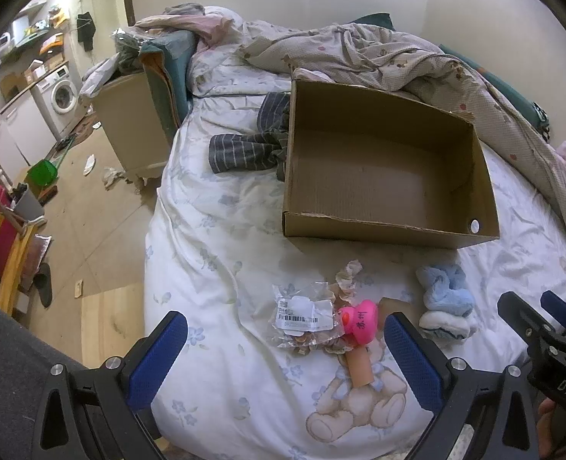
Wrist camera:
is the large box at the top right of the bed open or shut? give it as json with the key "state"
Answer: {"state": "open"}
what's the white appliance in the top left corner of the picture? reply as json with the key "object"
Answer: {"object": "washing machine"}
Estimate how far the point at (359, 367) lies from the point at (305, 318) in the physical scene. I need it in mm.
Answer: The estimated distance from the point at (359, 367) to the point at (305, 318) is 79 mm.
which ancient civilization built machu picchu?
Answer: the inca
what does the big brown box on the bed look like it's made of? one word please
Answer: cardboard
